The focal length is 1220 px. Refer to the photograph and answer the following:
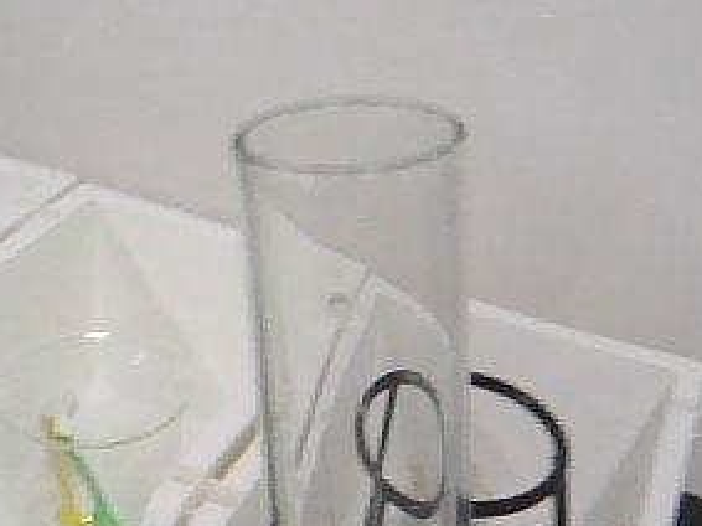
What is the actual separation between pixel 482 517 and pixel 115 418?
233mm

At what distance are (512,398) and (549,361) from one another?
2.68 inches

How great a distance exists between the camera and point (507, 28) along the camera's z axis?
1.847ft

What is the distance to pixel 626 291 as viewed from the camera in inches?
23.55

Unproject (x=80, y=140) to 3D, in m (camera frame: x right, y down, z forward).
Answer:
(-0.149, -0.067, 0.683)

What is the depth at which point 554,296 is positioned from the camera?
24.20 inches

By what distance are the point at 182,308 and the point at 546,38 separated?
222mm

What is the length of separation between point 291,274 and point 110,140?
23.17 inches

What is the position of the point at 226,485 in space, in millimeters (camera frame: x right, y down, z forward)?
(-45, 82, 446)

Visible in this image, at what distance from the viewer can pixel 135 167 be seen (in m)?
0.677

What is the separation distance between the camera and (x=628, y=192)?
1.888ft

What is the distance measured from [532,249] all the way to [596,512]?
0.138 metres

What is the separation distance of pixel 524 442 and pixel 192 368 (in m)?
0.210

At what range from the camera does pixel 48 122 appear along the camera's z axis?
0.685 metres

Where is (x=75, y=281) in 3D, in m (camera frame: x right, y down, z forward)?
(-0.135, 0.010, 0.606)

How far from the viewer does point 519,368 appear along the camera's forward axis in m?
0.560

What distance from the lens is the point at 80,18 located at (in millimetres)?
648

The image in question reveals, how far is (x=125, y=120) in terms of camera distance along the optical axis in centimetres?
66.5
